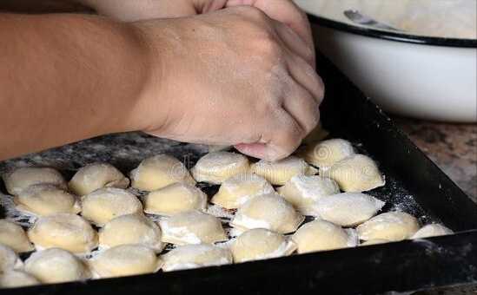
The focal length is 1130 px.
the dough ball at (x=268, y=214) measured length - 3.9 centimetres.
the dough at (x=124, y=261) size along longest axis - 3.8 centimetres.
